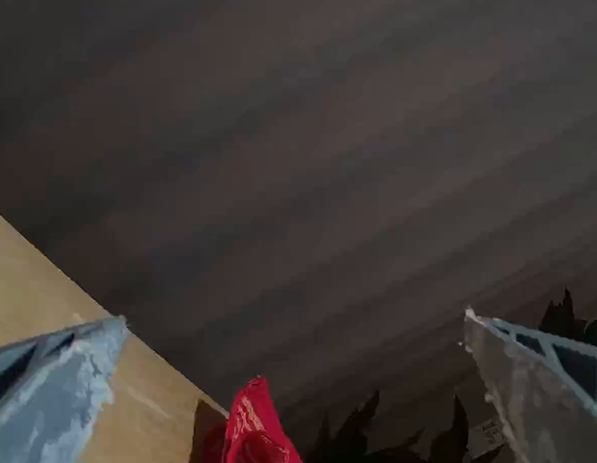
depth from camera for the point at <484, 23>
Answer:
roughly 84.6 cm
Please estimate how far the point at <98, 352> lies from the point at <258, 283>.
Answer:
roughly 98.6 cm
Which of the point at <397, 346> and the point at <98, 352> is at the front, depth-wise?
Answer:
the point at <98, 352>
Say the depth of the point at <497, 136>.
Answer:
roughly 101.6 cm
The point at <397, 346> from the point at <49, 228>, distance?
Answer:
roughly 93.3 cm
